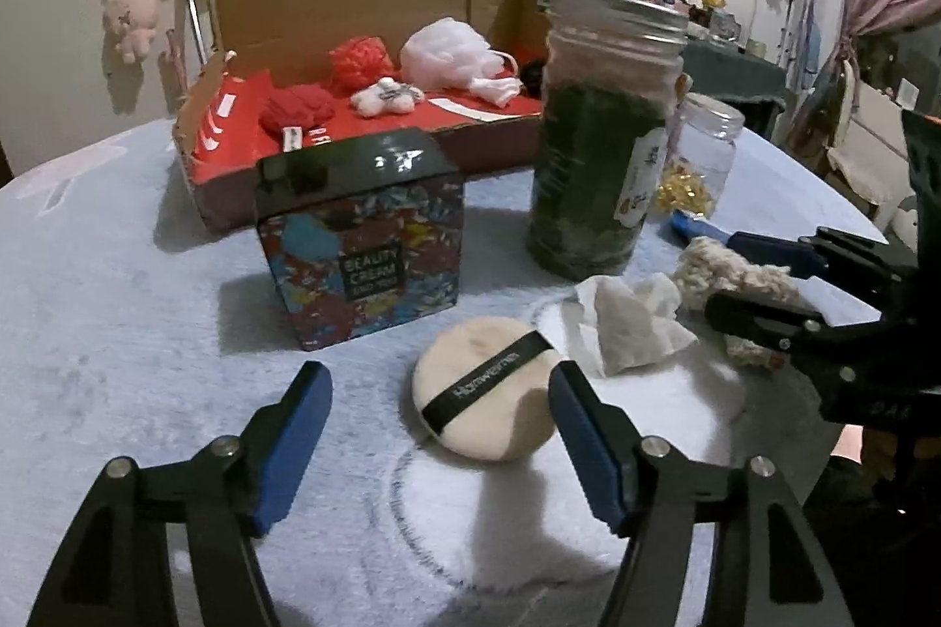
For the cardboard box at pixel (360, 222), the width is 6.8 centimetres.
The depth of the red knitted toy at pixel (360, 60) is 33.1 centimetres.
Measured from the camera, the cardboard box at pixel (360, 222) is 12.4 centimetres away.
